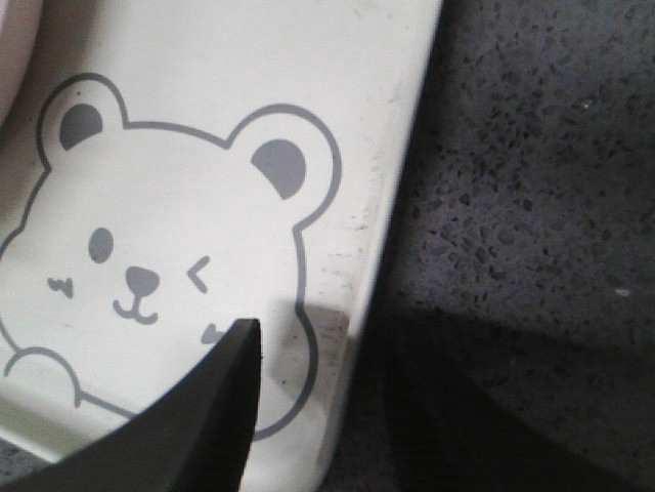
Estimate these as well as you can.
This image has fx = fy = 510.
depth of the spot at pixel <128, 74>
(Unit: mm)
approx. 141 mm
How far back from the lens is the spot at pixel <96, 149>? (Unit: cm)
approx. 14.4 cm
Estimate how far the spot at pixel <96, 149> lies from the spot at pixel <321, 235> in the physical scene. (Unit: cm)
approx. 7.2 cm
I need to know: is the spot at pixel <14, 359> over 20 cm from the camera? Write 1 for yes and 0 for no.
0
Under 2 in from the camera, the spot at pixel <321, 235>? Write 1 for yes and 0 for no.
0
